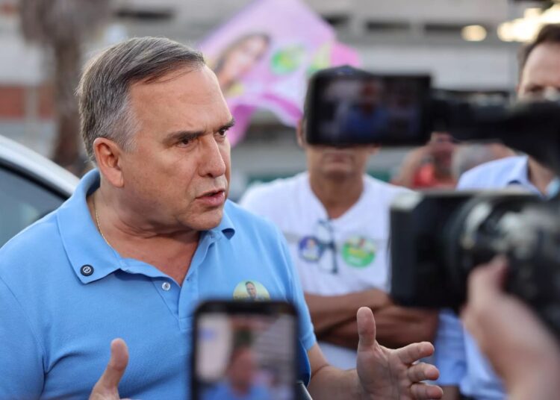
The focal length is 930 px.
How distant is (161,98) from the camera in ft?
8.13

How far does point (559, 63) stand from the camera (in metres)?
3.42

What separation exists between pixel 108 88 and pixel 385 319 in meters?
1.68

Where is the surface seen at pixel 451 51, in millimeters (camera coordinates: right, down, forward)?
(4820, -4169, 26281)

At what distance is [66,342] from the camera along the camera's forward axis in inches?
90.4

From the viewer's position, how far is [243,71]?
22.8 ft

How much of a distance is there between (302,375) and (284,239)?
1.41 feet

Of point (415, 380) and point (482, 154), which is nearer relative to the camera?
point (415, 380)

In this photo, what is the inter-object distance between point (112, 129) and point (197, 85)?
0.28 meters

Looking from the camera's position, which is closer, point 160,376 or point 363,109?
point 363,109

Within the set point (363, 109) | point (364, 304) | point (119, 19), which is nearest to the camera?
point (363, 109)

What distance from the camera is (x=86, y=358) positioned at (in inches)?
90.6

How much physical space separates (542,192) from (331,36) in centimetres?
421

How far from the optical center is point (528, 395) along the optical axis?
47.6 inches

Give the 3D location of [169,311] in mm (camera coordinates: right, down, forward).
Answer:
(-285, 287, 2402)

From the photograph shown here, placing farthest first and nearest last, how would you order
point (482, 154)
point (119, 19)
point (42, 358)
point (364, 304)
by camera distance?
point (119, 19) > point (482, 154) > point (364, 304) > point (42, 358)

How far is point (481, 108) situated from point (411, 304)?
12.8 inches

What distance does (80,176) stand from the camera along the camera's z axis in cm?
593

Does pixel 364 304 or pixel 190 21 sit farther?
pixel 190 21

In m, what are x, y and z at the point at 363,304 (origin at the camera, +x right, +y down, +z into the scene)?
(0.33, 0.42, 3.72)

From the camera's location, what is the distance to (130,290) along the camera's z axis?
7.86 ft

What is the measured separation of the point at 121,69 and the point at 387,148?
1176 mm

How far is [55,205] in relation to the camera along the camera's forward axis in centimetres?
324
